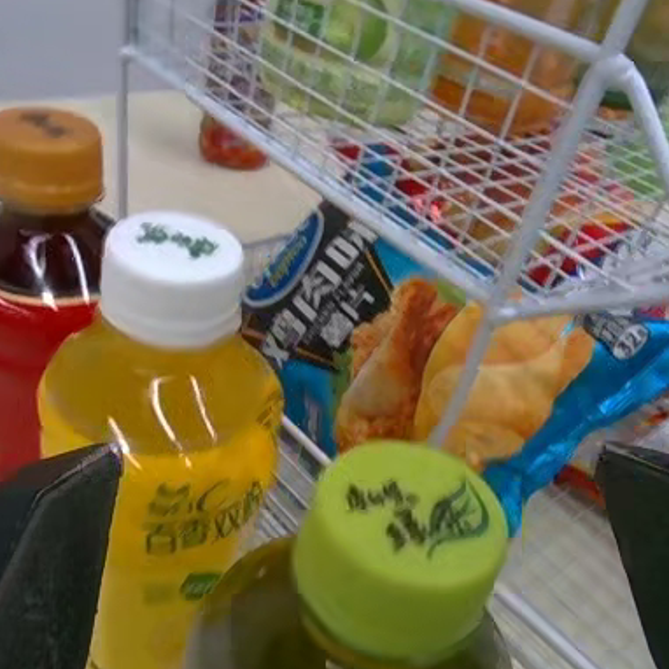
Q: If the red bottle at (20, 267) were turned to face away from the yellow bottle at (160, 380), which way would it face in the image, right or left?
A: left
Q: If this photo were rotated 180 degrees, which side would the red bottle at (20, 267) be on, right or left?
A: right
Q: Splitting the image down the middle, would the right piece hold less or more of the yellow bottle at (160, 380) than the left piece?
A: less
Q: If we cropped this photo down to only its left half, would the white cap at (170, 282) still be in it?
A: yes
Q: In the picture, is moving to the white cap at (170, 282) from the centre a move away from or towards the left edge?
A: towards
